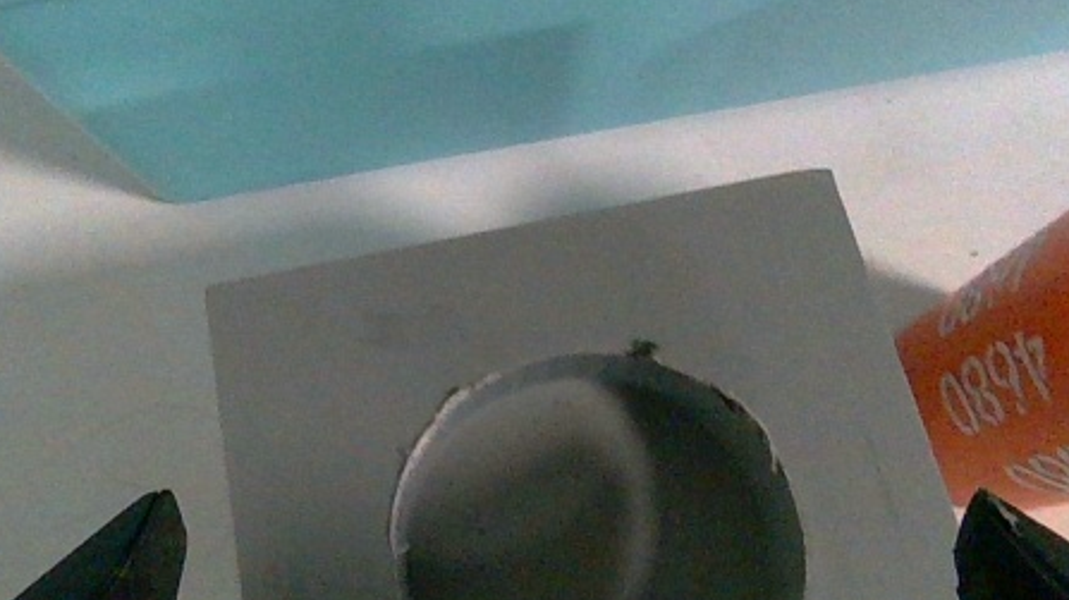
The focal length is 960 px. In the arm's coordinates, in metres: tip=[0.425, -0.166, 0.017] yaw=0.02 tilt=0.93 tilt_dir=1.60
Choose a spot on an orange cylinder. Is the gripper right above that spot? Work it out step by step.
Orange cylinder: pixel (1067, 371)
Spot straight below the gripper: (533, 532)
Gap right in the picture ≈ 0.079 m
Gap up in the picture ≈ 0.024 m
Picture right, in the arm's axes = (cos(yaw), sin(yaw)) = (cos(0.02), sin(0.02)) = (1.000, 0.020)
Picture up, in the arm's axes = (-sin(yaw), cos(yaw)) = (-0.020, 1.000)
Move = gap right × picture right + gap up × picture up = 0.079 × (1.000, 0.020) + 0.024 × (-0.020, 1.000) = (0.079, 0.026) m
Goal = tip + move = (0.425, -0.166) + (0.079, 0.026) = (0.504, -0.140) m
Distance to move = √(0.079² + 0.026²) = 0.083 m
Lined up (within 0.02 m)? 0.083 ≥ 0.02, so no
